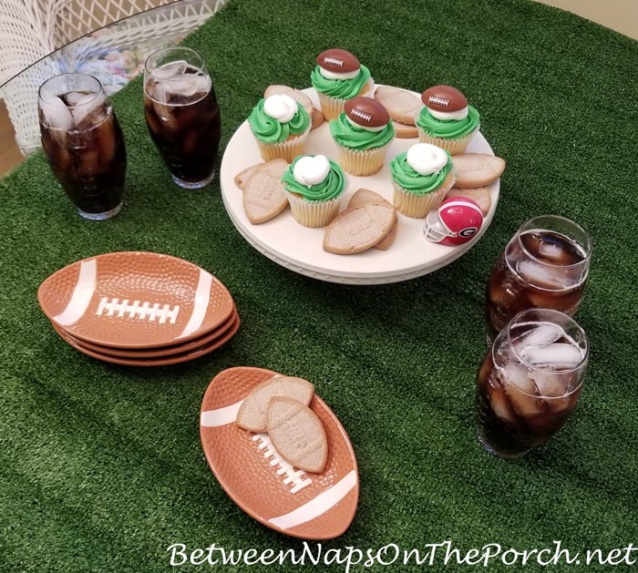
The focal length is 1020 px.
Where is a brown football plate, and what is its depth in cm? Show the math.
Pixel: (134, 301)
Edges: (37, 297), (232, 302)
Apparent span = sqrt((232 - 37)**2 + (302 - 297)**2) = 195 px
True span ~ 20.5 cm
Distance = focal length * true span / apparent span = 1020 * 20.5 / 195 = 107.2 cm
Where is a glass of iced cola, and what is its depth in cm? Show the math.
Pixel: (529, 382)
Edges: (497, 455), (560, 312)
Apparent span = sqrt((560 - 497)**2 + (455 - 312)**2) = 156 px
True span ~ 13.9 cm
Distance = focal length * true span / apparent span = 1020 * 13.9 / 156 = 90.9 cm
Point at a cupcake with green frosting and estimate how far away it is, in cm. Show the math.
Pixel: (362, 136)
Edges: (361, 174), (364, 97)
Apparent span = sqrt((364 - 361)**2 + (174 - 97)**2) = 77 px
True span ~ 8.3 cm
Distance = focal length * true span / apparent span = 1020 * 8.3 / 77 = 109.9 cm
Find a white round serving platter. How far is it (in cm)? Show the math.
Pixel: (310, 240)
Edges: (222, 191), (468, 249)
Apparent span = sqrt((468 - 222)**2 + (249 - 191)**2) = 253 px
True span ~ 26.4 cm
Distance = focal length * true span / apparent span = 1020 * 26.4 / 253 = 106.4 cm
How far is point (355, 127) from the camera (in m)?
1.101
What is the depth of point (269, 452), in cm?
97.2
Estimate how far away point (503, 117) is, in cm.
135.1
